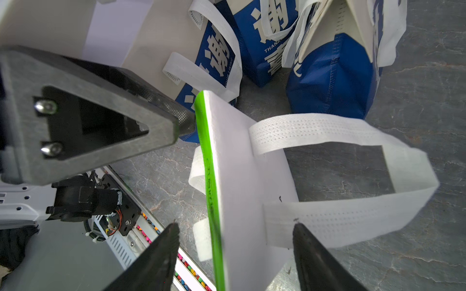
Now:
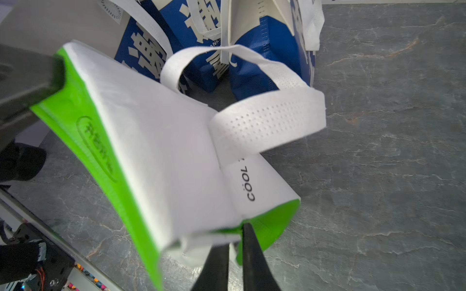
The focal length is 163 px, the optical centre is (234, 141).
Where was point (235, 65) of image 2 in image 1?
[300, 75]
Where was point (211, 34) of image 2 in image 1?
[275, 36]
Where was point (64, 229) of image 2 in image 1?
[134, 185]
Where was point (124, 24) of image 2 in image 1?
[203, 28]
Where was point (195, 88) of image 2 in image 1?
[248, 81]
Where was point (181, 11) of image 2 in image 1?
[252, 14]
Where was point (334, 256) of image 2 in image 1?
[365, 265]
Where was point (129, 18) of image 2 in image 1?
[207, 22]
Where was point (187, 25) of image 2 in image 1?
[255, 27]
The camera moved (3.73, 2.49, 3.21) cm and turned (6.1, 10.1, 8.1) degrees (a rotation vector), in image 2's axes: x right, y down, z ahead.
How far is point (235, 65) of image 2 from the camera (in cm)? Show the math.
Same point in image 1: (300, 75)
Lens distortion: small, but non-square pixels can throw off triangulation
Estimated depth ≈ 22.1 cm
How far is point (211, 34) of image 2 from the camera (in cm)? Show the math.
Same point in image 1: (275, 36)
Lens distortion: small, but non-square pixels can throw off triangulation
Estimated depth ≈ 29.3 cm
